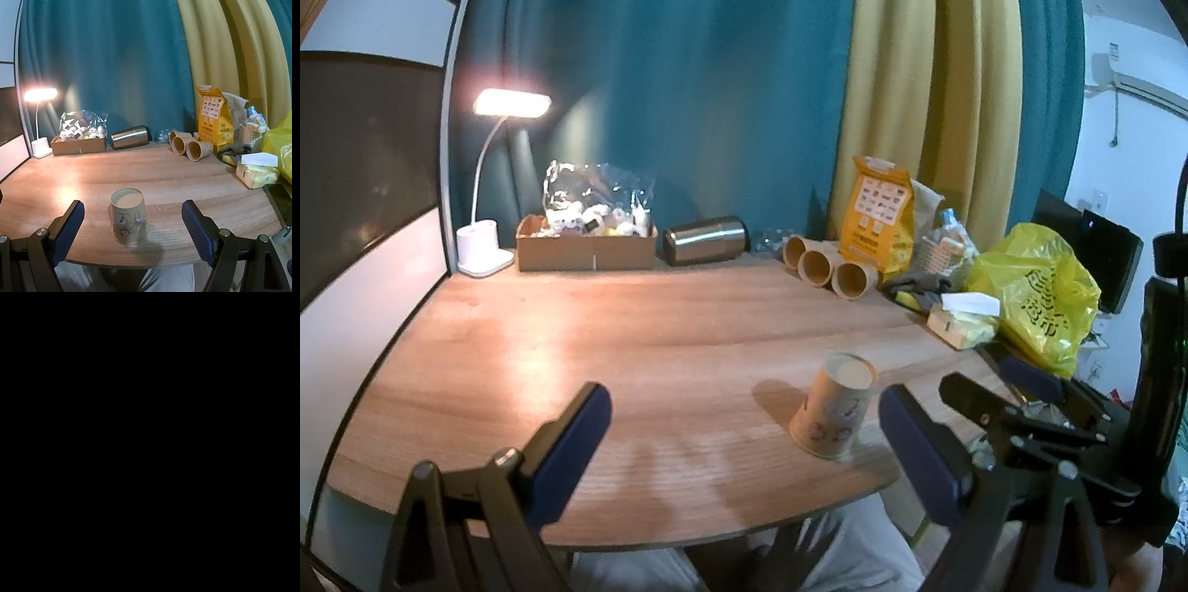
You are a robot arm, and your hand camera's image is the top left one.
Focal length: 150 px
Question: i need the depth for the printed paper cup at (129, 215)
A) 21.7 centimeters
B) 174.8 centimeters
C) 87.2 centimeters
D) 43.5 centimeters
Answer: A) 21.7 centimeters

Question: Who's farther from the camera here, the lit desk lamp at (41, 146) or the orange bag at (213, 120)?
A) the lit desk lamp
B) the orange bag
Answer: A) the lit desk lamp

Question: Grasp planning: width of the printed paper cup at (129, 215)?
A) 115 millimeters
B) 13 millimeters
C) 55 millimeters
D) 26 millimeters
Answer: C) 55 millimeters

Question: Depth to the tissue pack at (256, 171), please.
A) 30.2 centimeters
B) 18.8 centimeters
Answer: A) 30.2 centimeters

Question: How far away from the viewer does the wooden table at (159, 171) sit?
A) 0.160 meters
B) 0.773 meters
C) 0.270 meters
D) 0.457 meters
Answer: D) 0.457 meters

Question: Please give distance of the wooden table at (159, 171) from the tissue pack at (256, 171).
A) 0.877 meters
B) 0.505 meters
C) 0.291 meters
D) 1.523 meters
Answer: C) 0.291 meters

